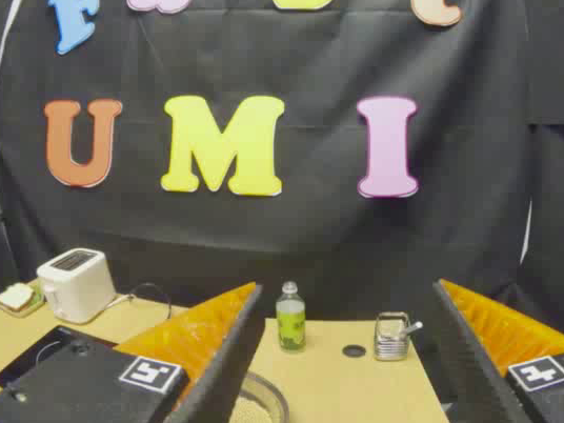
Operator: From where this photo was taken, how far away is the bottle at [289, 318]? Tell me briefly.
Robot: Seen from the camera, the bottle at [289, 318] lies at a depth of 68.5 centimetres.
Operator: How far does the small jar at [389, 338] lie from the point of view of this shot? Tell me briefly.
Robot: The small jar at [389, 338] sits 66.7 centimetres from the camera.
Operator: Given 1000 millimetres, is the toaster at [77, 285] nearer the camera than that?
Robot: yep
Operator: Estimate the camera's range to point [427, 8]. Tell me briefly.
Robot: Seen from the camera, point [427, 8] lies at a depth of 73.8 centimetres.
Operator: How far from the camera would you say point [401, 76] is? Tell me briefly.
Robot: The range from the camera to point [401, 76] is 80.0 centimetres.
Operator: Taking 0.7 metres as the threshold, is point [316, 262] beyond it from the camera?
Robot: yep
